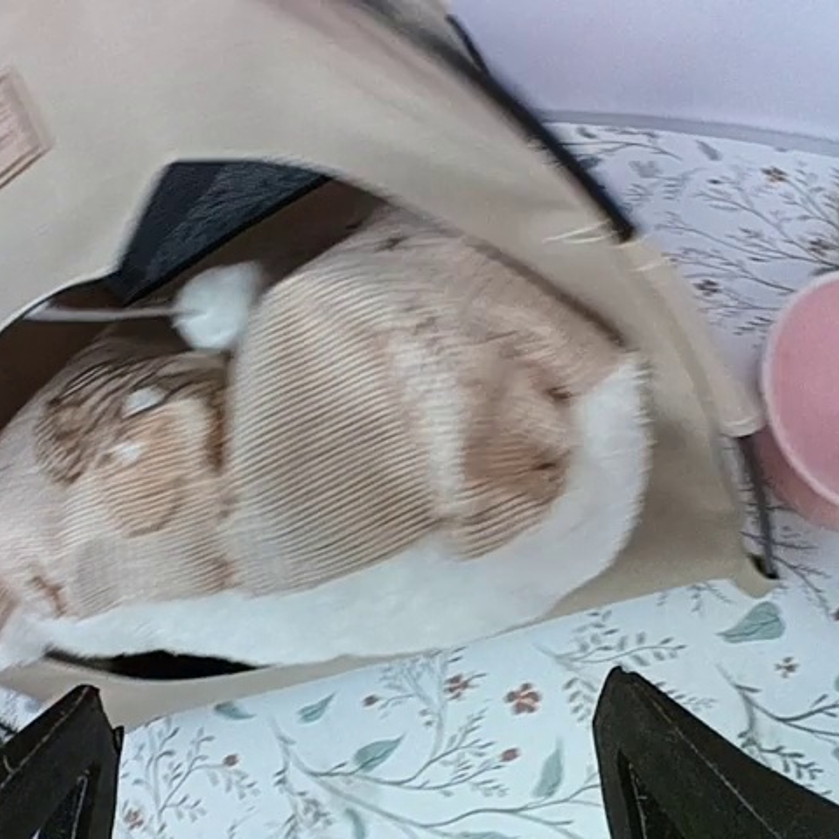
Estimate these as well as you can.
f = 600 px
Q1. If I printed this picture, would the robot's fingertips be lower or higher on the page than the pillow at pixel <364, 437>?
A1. lower

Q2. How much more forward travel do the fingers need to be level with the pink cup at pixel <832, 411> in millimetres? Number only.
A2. 129

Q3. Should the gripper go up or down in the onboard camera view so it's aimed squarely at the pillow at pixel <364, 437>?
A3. up

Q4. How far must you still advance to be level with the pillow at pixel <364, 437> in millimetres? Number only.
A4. 76

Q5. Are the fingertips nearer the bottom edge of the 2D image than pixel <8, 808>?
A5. no

